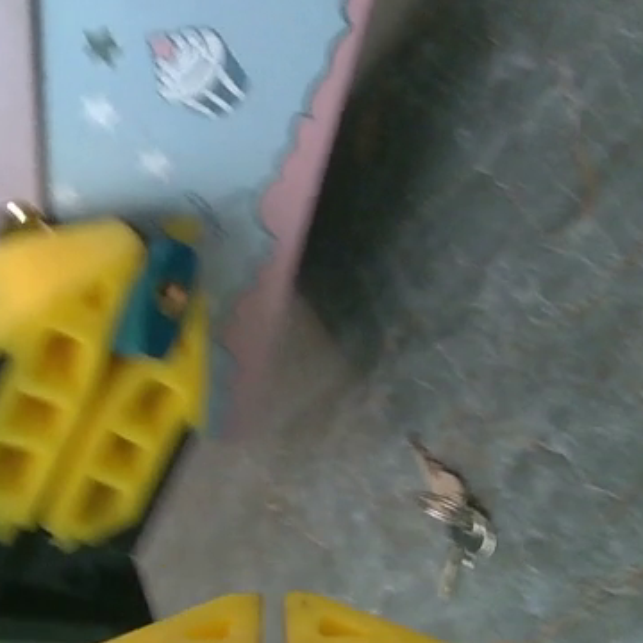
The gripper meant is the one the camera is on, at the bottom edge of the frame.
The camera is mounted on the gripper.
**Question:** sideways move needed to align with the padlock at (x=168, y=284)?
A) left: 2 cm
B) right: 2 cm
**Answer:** A)

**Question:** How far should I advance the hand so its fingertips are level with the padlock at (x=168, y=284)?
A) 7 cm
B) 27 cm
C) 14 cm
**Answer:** A)

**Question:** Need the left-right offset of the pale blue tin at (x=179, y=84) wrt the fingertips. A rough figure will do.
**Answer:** Left: 2 cm.

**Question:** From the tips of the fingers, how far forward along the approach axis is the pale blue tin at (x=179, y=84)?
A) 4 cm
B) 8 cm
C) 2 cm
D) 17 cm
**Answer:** B)

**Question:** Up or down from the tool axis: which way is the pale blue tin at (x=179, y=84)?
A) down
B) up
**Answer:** B)

